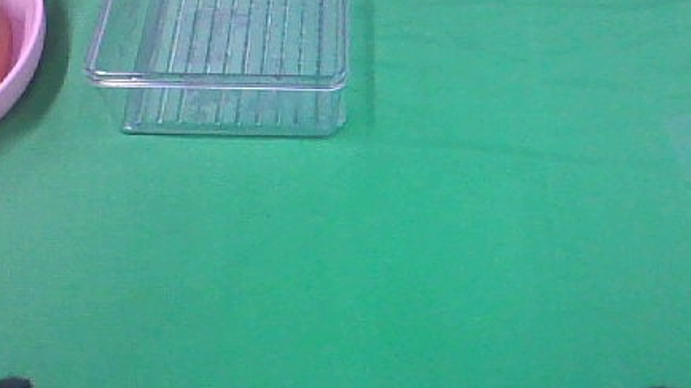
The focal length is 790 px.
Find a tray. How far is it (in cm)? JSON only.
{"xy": [231, 40], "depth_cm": 47.3}
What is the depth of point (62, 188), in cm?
40.7
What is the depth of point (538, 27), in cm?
48.2
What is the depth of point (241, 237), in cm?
39.1
